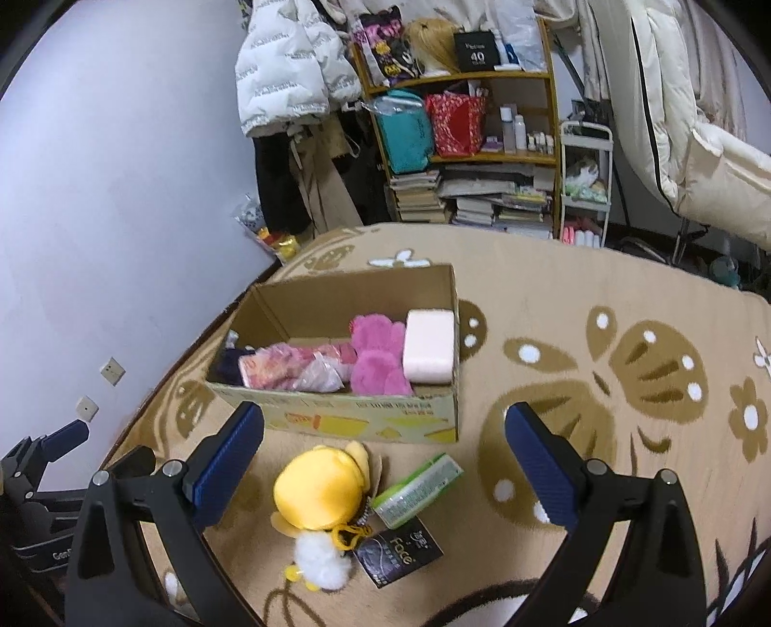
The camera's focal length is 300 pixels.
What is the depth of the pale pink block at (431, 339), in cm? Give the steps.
Physical size ~ 8.1 cm
Edges: (431, 309), (431, 385)
Apparent size = 385 - 309 = 76 px
Depth = focal length * physical size / apparent size = 300 * 8.1 / 76 = 32.0 cm
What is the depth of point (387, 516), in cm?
19.0
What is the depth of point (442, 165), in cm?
105.4
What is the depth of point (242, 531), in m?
0.233
